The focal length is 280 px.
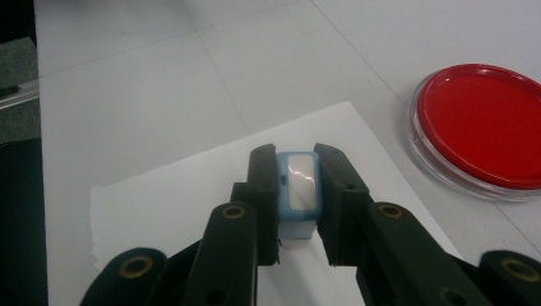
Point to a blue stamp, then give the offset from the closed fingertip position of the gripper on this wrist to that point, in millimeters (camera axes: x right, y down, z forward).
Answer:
(297, 191), offset (0, 4, -24)

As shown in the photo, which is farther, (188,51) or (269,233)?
(188,51)

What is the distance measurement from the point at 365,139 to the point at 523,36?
0.15 metres

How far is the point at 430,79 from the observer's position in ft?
0.49

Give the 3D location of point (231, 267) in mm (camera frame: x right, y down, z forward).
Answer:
(-7, 22, 53)

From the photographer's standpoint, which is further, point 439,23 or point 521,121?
point 439,23

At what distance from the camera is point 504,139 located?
0.13 meters

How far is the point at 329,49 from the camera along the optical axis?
18.7cm

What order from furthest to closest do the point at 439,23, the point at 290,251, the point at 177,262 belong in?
the point at 439,23, the point at 290,251, the point at 177,262

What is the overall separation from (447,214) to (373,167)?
0.129 ft

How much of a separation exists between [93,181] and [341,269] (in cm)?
12.8

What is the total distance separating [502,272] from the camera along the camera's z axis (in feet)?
0.18

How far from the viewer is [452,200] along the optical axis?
133mm

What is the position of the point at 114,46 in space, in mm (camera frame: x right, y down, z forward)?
(-108, -75, 191)

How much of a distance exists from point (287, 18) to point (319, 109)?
0.283ft

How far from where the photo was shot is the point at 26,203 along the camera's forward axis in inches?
8.19

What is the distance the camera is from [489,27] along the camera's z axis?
194mm

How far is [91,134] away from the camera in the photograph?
156mm
